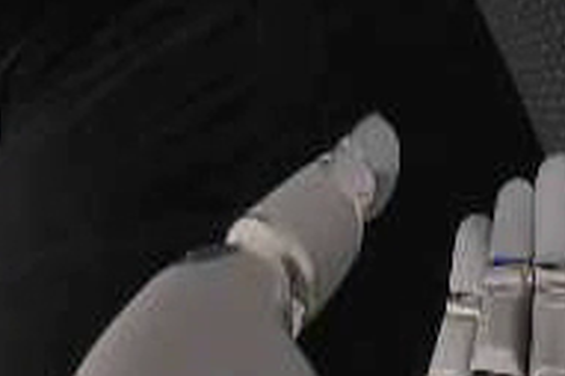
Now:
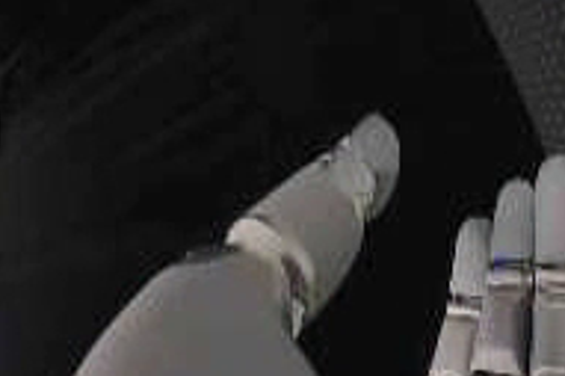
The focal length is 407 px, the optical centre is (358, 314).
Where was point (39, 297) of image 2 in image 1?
[41, 293]
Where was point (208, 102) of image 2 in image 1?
[208, 98]
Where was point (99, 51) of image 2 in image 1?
[99, 49]
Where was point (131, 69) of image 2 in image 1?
[131, 66]
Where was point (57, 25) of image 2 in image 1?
[58, 23]
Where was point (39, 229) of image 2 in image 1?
[41, 226]
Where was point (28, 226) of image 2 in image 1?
[29, 223]
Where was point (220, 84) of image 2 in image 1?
[220, 80]
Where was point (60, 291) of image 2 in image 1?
[62, 287]
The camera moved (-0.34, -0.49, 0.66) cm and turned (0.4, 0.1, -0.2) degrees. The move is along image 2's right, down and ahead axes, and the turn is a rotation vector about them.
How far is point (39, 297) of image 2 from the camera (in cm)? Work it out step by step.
Same point in image 1: (41, 293)
Lens distortion: too large to triangulate
Estimated depth ≈ 96.7 cm
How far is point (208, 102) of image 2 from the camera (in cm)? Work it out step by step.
Same point in image 1: (208, 98)
Lens distortion: too large to triangulate
Estimated depth ≈ 96.9 cm
